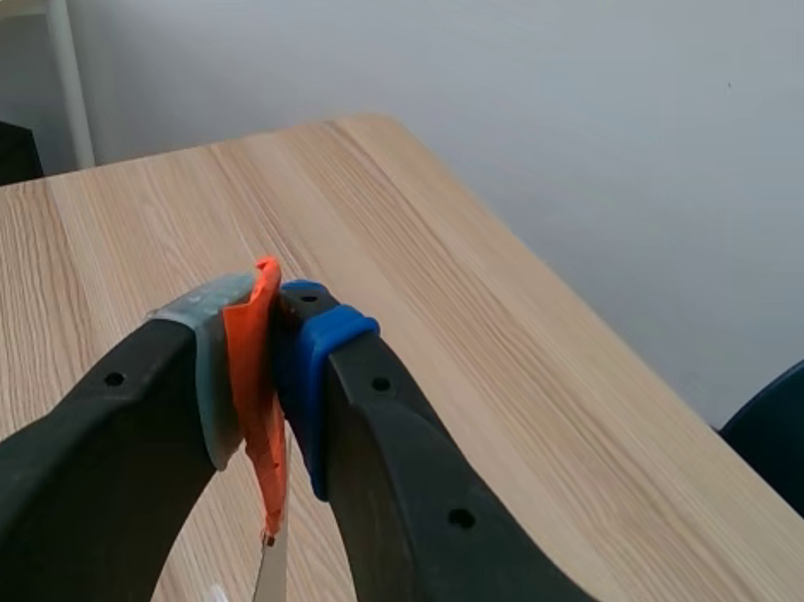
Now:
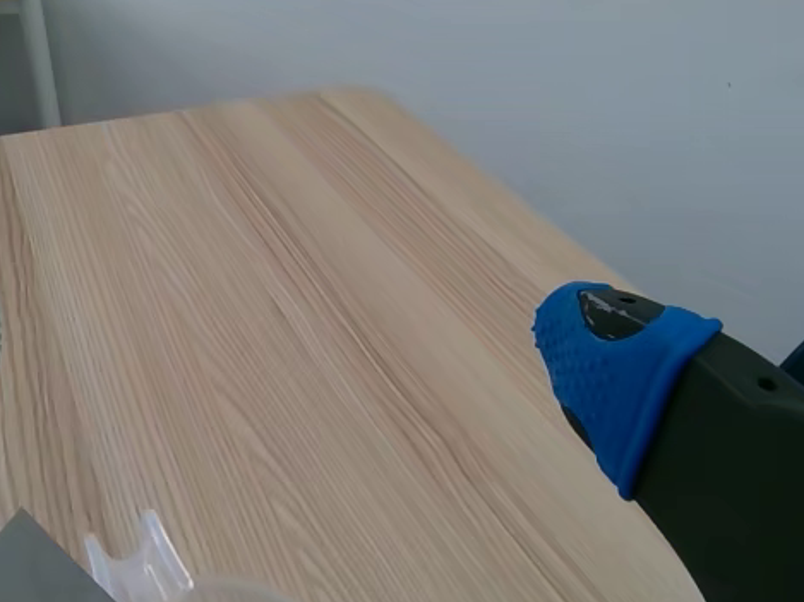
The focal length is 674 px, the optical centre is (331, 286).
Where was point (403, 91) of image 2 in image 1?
[417, 99]
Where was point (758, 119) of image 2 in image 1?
[754, 140]
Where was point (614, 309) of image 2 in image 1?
on the gripper
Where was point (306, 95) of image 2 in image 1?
[325, 124]
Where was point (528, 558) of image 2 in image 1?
hidden
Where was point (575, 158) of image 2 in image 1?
[579, 167]
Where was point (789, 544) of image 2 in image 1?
on the gripper
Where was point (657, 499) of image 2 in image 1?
on the gripper
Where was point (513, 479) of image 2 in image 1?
hidden
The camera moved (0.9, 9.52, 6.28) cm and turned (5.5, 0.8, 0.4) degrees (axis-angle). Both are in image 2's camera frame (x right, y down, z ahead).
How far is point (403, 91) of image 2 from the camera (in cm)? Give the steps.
In image 1: (417, 99)
Lens distortion: small
Without the rotation = (417, 99) rotated by (-5.5, -0.8, -0.4) degrees = (405, 167)
Parallax in y = 167 − 91 = 76 px
Pixels from centre = 167 − 286 = -119 px
Depth = (focal length × move down − pixels from centre × move ahead) / parallax = (674 × 9.52 − (-119) × 6.28) / 76 = (6416.48 − (-747.32)) / 76 = 7163.8 / 76 = 94.3 cm
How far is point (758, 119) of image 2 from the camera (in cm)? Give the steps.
In image 1: (754, 140)
Lens distortion: small
Without the rotation = (754, 140) rotated by (-5.5, -0.8, -0.4) degrees = (734, 205)
Parallax in y = 205 − 119 = 86 px
Pixels from centre = 205 − 286 = -81 px
Depth = (focal length × move down − pixels from centre × move ahead) / parallax = (674 × 9.52 − (-81) × 6.28) / 86 = (6416.48 − (-508.68)) / 86 = 6925.16 / 86 = 80.5 cm
